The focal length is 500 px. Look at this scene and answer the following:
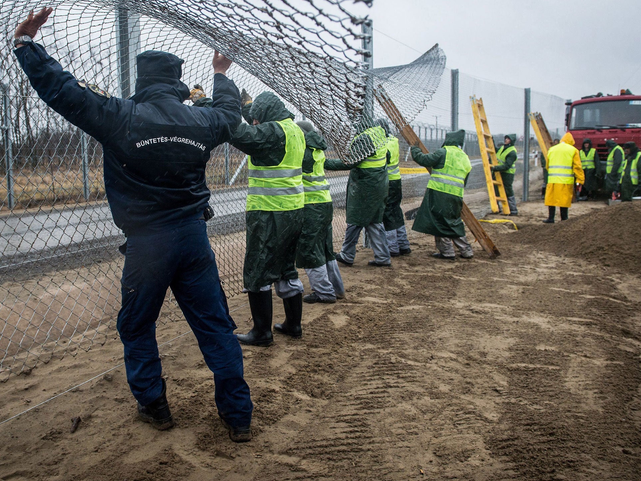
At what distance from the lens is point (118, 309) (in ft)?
14.6

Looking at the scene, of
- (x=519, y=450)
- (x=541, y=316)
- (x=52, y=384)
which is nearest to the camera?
(x=519, y=450)

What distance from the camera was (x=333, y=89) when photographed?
9.57 feet

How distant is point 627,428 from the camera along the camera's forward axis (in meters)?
2.60

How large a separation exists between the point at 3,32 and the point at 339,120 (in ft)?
6.83

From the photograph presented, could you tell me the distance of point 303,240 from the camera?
14.4ft

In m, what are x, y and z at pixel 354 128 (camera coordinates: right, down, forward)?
(0.27, -0.90, 3.97)

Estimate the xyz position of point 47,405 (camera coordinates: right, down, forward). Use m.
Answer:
(-1.53, 0.93, 2.81)

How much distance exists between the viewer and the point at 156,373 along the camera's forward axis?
2506 mm

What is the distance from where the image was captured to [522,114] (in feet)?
43.0

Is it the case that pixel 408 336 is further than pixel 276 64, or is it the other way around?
pixel 408 336

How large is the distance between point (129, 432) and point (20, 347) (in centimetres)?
157

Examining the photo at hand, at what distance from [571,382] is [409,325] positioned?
4.42 ft

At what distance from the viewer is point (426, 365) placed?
11.0 ft

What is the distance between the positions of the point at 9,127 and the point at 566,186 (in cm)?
883

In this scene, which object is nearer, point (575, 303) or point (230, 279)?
point (575, 303)

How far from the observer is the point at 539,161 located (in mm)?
28100

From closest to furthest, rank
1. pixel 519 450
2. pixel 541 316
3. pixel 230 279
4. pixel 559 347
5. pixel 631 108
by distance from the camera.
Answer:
pixel 519 450 < pixel 559 347 < pixel 541 316 < pixel 230 279 < pixel 631 108

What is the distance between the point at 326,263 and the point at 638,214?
5466mm

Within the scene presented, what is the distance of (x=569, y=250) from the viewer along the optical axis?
723 centimetres

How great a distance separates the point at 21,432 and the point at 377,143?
4.11 meters

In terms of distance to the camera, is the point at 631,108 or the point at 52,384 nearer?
the point at 52,384

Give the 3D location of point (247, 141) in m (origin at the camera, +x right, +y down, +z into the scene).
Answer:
(-0.47, -0.64, 3.18)
